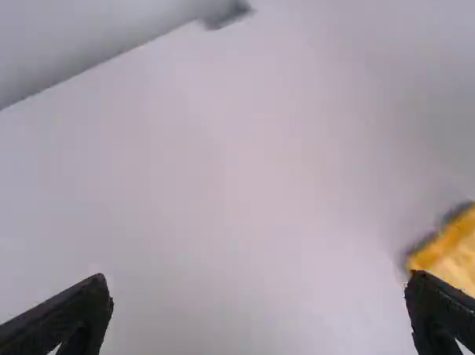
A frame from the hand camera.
Q1. Is the yellow wheeled block @ 463,254 right of the gripper or left of it?
A1. Right

Q2. After going 0.057 meters forward, am I still short of the yellow wheeled block @ 463,254? True or false?
A2. True

